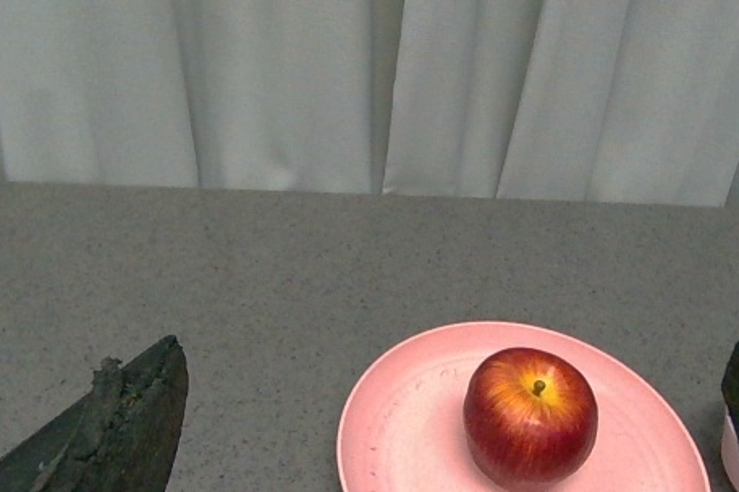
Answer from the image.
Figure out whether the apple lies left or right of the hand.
Right
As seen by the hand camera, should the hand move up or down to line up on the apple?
Down
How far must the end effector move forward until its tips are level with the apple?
Roughly 19.0 centimetres
